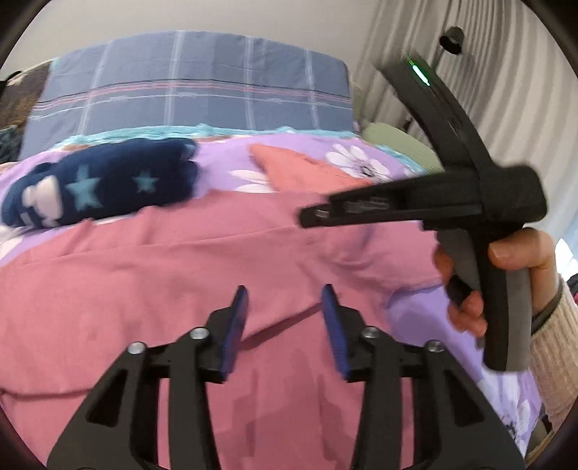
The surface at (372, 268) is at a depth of 22.5 cm.
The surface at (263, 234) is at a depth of 22.9 cm.
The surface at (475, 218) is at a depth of 7.0 cm.
